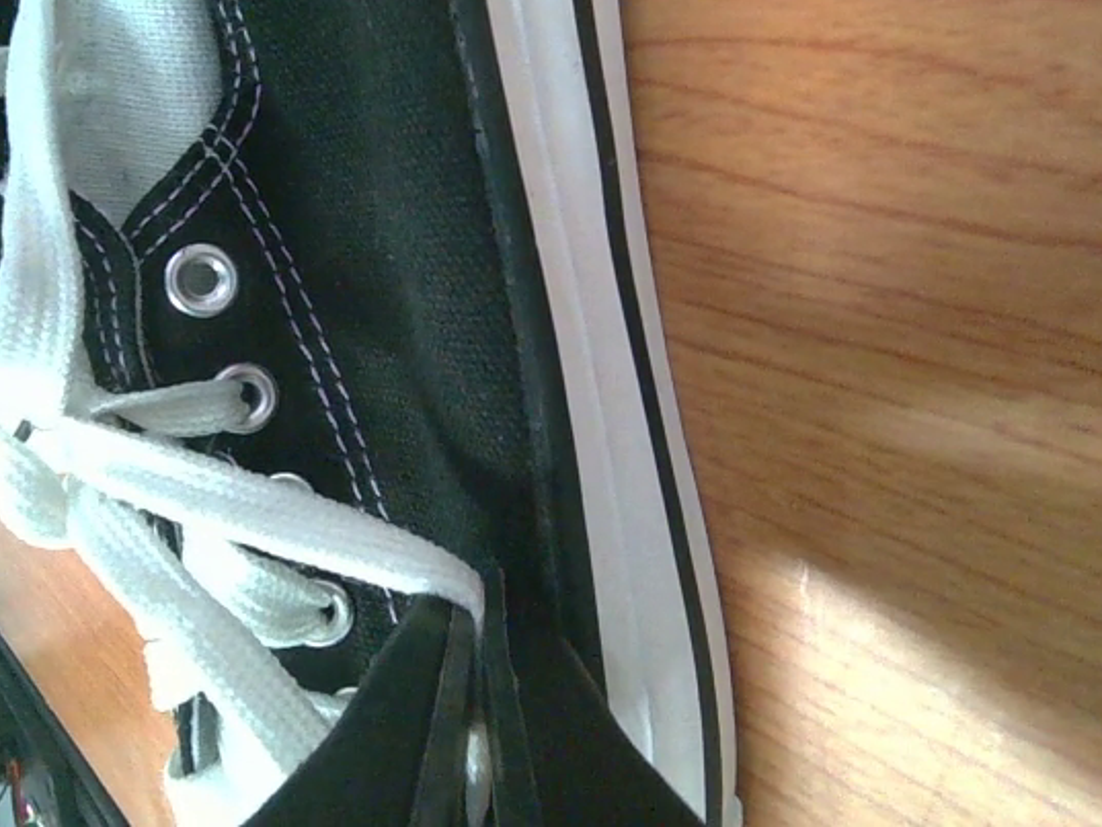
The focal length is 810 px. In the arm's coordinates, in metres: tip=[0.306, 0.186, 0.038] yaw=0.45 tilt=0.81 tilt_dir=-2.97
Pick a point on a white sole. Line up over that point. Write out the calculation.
White sole: pixel (680, 725)
Spot straight below the gripper: (627, 534)
Error right in the image ≈ 0.018 m
Error up in the image ≈ -0.013 m
Image right, in the arm's axes = (cos(yaw), sin(yaw)) = (cos(0.45), sin(0.45)) = (0.900, 0.435)
Image up, in the arm's axes = (-sin(yaw), cos(yaw)) = (-0.435, 0.900)
Move = error right * image right + error up * image up = 0.018 * (0.900, 0.435) + (-0.013) * (-0.435, 0.900) = (0.022, -0.004) m
Target = tip + move = (0.306, 0.186) + (0.022, -0.004) = (0.328, 0.182) m
Length of the move = sqrt(0.022^2 + (-0.004)^2) = 0.022 m
Lined up to begin with (within 0.02 m)? 0.022 >= 0.02, so no
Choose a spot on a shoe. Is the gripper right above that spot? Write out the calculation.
Shoe: pixel (292, 253)
Spot straight below the gripper: (627, 534)
Error right in the image ≈ -0.042 m
Error up in the image ≈ 0.039 m
Image right, in the arm's axes = (cos(yaw), sin(yaw)) = (cos(0.45), sin(0.45)) = (0.900, 0.435)
Image up, in the arm's axes = (-sin(yaw), cos(yaw)) = (-0.435, 0.900)
Move = error right * image right + error up * image up = -0.042 * (0.900, 0.435) + 0.039 * (-0.435, 0.900) = (-0.055, 0.017) m
Target = tip + move = (0.306, 0.186) + (-0.055, 0.017) = (0.251, 0.203) m
Length of the move = sqrt((-0.055)^2 + 0.017^2) = 0.058 m
Lined up (within 0.02 m)? 0.058 >= 0.02, so no
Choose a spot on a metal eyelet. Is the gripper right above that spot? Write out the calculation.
Metal eyelet: pixel (202, 273)
Spot straight below the gripper: (627, 534)
Error right in the image ≈ -0.049 m
Error up in the image ≈ 0.037 m
Image right, in the arm's axes = (cos(yaw), sin(yaw)) = (cos(0.45), sin(0.45)) = (0.900, 0.435)
Image up, in the arm's axes = (-sin(yaw), cos(yaw)) = (-0.435, 0.900)
Move = error right * image right + error up * image up = -0.049 * (0.900, 0.435) + 0.037 * (-0.435, 0.900) = (-0.060, 0.012) m
Target = tip + move = (0.306, 0.186) + (-0.060, 0.012) = (0.246, 0.198) m
Length of the move = sqrt((-0.060)^2 + 0.012^2) = 0.061 m
Lined up (within 0.02 m)? 0.061 >= 0.02, so no
